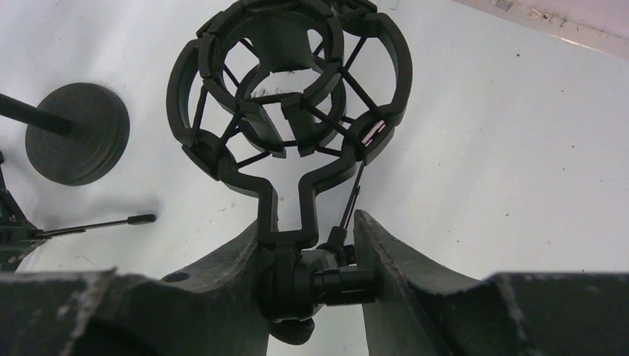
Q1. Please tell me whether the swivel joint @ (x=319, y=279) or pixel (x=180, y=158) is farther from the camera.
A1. I think pixel (x=180, y=158).

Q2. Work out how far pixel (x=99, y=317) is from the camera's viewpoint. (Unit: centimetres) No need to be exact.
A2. Looks like 3 cm.

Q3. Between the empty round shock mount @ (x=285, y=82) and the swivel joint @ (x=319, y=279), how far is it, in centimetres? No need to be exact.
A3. My estimate is 26 cm.

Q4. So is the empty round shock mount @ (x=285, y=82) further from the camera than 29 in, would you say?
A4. No

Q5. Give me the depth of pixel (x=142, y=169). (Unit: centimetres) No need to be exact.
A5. Somewhere near 32 cm.

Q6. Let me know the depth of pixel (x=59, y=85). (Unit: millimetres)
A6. Roughly 356 mm.

